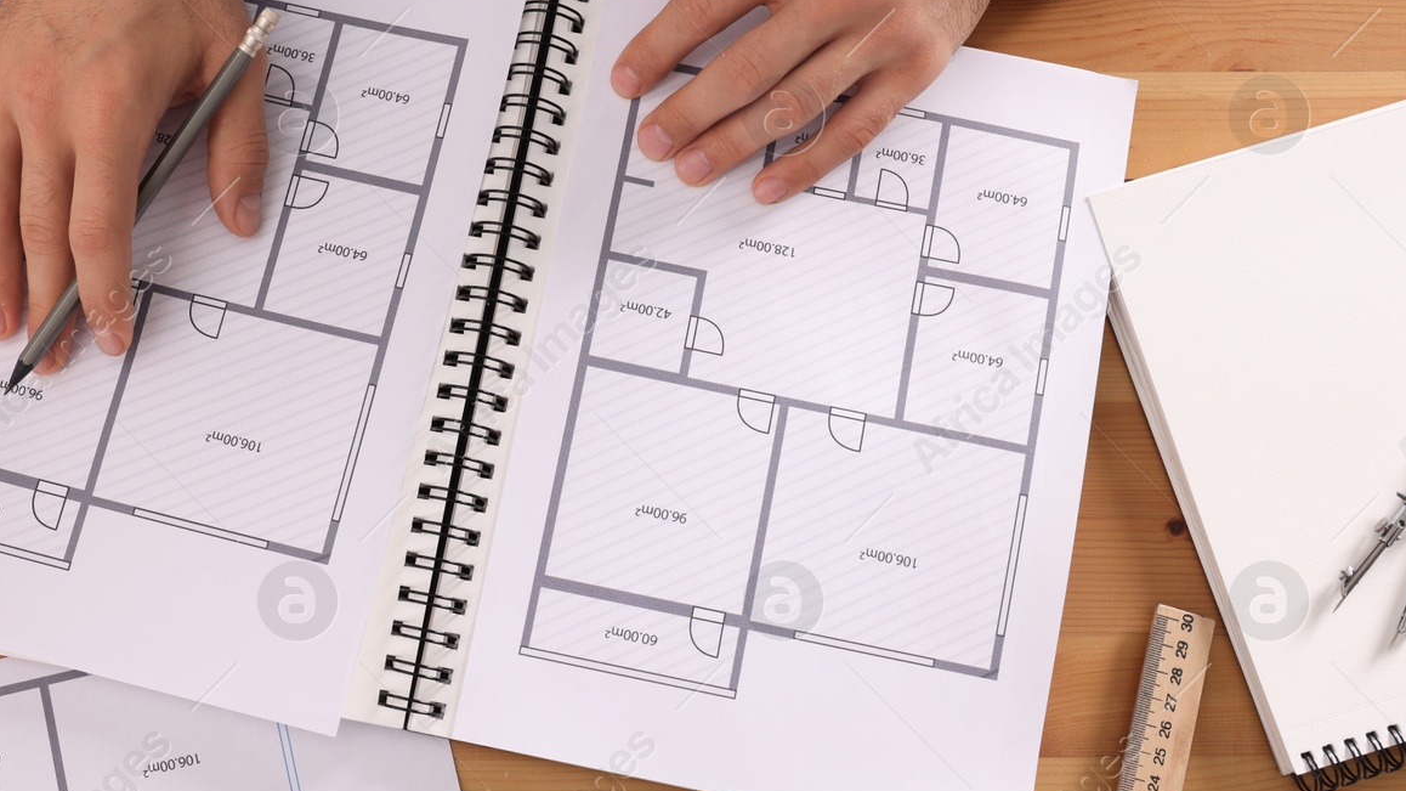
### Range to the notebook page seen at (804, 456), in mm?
488 millimeters.

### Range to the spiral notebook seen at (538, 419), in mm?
492 millimeters.

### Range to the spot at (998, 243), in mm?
506 millimeters.

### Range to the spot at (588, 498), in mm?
485 millimeters.

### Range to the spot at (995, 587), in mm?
482 millimeters.

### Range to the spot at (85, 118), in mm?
489 millimeters.

